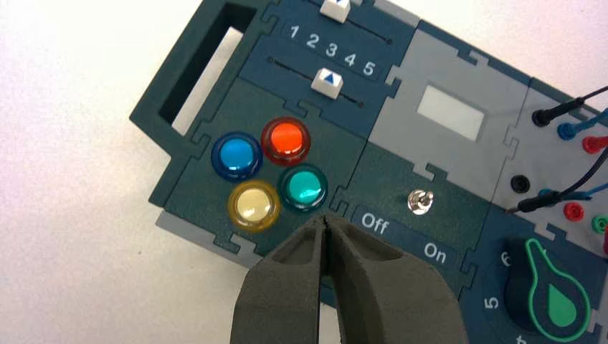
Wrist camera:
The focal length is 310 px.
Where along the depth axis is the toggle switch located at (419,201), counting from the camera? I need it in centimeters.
20.5
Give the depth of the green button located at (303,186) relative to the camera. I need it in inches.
7.6
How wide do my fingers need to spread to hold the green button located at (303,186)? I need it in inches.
1.2
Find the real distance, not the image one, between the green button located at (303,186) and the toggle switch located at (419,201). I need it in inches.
3.1
